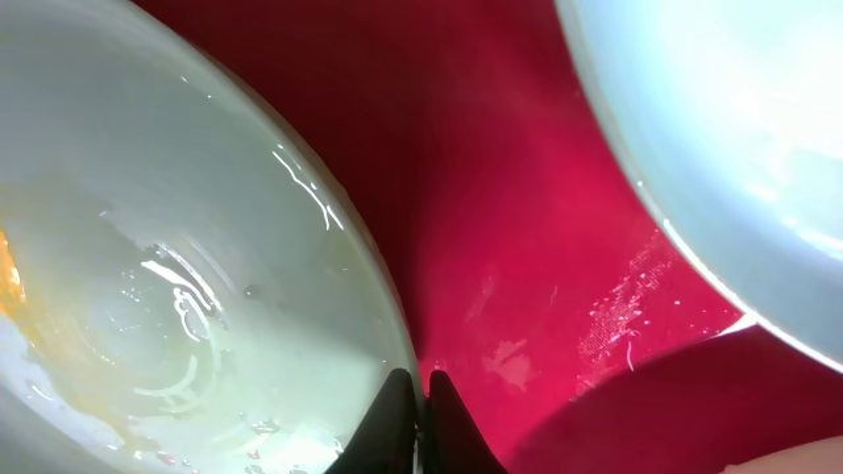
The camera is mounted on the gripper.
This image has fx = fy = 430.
**Question:** How far off is the mint plate located at (173, 265) from the hand's fingertips (centimeters)? Answer in JSON.
**Answer:** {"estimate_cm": 6.9}

**Question:** Tell me the sideways offset of the white plate located at (738, 120) relative to the end effector. Use centimeters. Answer in JSON. Count right as positive.
**Answer:** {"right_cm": 5.4}

**Question:** If I want the fingers aimed exactly at the tray located at (501, 224), how do I shift them without going forward (centimeters)? Answer in JSON. Use signs: + is right and up.
**Answer:** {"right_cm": 1.8, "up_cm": 3.6}

**Question:** How far forward until the jaws are level with the tray located at (501, 224) (centimeters)? Answer in JSON.
**Answer:** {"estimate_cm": 1.1}

